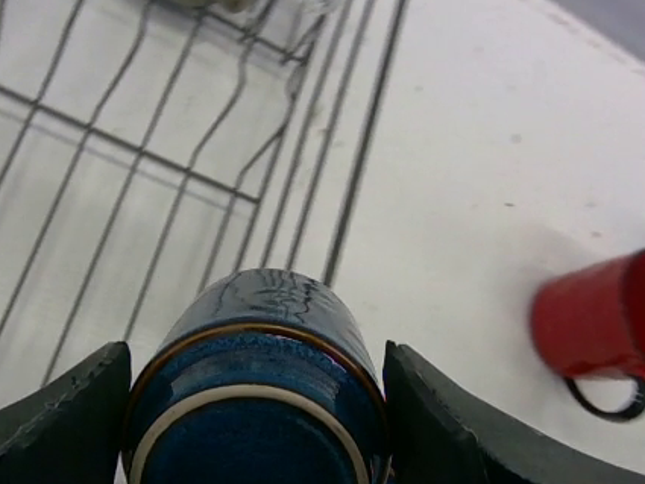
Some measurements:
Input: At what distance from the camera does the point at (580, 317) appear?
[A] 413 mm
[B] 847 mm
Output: A
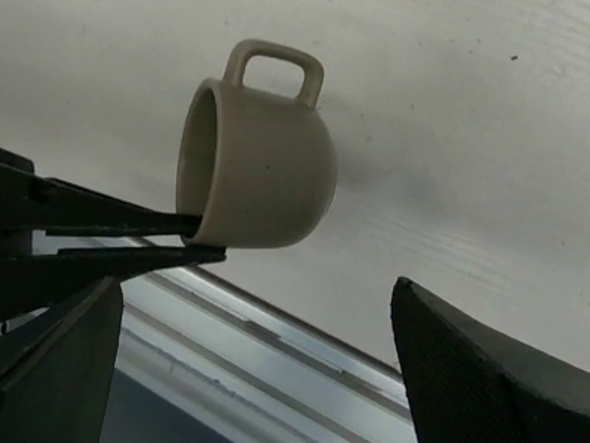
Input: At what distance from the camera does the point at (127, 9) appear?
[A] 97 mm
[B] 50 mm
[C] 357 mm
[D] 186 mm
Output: C
